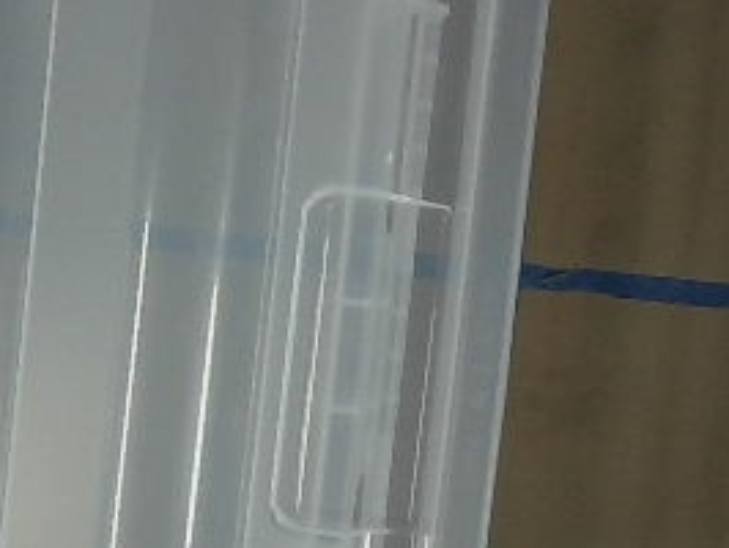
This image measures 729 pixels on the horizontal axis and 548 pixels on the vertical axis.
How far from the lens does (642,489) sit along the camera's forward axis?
1.615 ft

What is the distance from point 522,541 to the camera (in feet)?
1.62

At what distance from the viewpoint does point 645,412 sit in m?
0.49

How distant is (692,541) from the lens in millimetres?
493

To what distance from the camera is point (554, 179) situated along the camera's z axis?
1.592ft

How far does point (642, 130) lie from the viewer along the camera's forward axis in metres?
0.48

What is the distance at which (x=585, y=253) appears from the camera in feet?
1.60

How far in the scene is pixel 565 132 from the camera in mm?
484
